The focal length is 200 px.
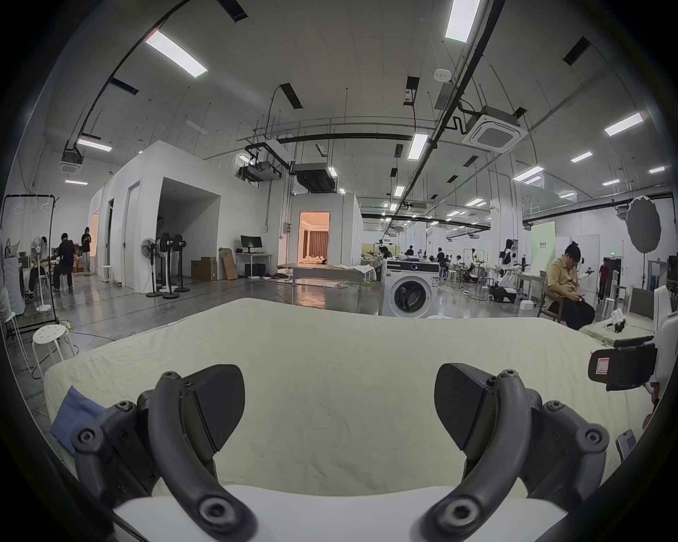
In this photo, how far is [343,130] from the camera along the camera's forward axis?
215.42 inches

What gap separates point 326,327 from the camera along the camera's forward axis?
0.785m

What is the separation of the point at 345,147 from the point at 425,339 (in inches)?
321.67

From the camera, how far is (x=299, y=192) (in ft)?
24.014

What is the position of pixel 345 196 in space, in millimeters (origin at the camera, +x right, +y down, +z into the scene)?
(225, -2658, 6776)

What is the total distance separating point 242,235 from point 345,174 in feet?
18.205

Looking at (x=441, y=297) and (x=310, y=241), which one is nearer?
(x=441, y=297)

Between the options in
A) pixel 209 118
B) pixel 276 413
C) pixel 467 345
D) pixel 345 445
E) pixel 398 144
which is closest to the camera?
pixel 345 445

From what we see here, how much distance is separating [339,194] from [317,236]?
68.53 inches

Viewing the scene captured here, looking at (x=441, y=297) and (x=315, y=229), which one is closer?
(x=441, y=297)

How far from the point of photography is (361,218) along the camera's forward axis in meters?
7.858

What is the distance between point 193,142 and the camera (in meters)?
5.326

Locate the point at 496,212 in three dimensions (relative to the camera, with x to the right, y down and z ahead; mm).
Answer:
(5546, -2076, 5454)

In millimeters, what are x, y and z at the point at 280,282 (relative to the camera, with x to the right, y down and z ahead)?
(-1685, 298, 5525)

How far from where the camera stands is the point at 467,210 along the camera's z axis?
23.181ft

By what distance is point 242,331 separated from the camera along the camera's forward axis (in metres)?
0.647

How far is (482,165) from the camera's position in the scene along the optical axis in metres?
6.097

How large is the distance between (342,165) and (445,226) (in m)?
5.340

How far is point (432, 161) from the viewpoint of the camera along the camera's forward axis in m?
6.996

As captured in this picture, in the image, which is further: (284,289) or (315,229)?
(315,229)

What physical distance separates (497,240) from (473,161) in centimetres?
352.3

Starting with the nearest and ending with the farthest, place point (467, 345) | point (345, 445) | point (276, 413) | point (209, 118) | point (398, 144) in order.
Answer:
point (345, 445) → point (276, 413) → point (467, 345) → point (209, 118) → point (398, 144)

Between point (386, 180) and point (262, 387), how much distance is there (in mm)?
9521
